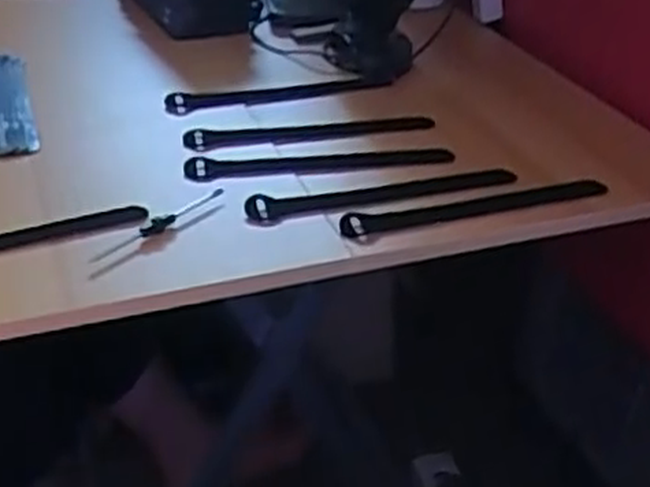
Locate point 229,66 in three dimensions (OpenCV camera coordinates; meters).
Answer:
(-0.111, -0.206, 1.035)

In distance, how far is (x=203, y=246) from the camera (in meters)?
0.567

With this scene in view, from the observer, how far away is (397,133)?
75.4 cm

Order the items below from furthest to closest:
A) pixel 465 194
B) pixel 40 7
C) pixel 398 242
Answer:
pixel 40 7 > pixel 465 194 > pixel 398 242

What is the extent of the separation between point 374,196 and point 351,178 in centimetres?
2.7

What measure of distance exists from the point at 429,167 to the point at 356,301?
45.9cm

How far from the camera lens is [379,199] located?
0.643m

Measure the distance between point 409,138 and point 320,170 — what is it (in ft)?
0.381

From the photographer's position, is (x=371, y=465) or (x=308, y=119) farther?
(x=371, y=465)

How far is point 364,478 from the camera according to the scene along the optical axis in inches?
48.88

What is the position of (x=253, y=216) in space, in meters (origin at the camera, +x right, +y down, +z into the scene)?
(-0.048, -0.018, 0.601)

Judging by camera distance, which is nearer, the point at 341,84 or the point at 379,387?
the point at 341,84

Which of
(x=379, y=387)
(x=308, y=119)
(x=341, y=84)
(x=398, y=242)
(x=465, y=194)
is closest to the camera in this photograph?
(x=398, y=242)

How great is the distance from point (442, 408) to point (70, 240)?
0.767 metres

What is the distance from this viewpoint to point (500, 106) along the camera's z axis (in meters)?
0.825

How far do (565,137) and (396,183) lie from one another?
0.782ft

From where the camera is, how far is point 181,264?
54.6 cm

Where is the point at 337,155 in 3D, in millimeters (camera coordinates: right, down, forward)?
(10, -69, 701)

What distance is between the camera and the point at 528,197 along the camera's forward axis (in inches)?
26.00

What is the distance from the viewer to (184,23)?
1.004 meters

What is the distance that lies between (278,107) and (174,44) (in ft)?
0.898

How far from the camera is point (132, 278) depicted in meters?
0.531

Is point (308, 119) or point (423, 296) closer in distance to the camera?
point (308, 119)
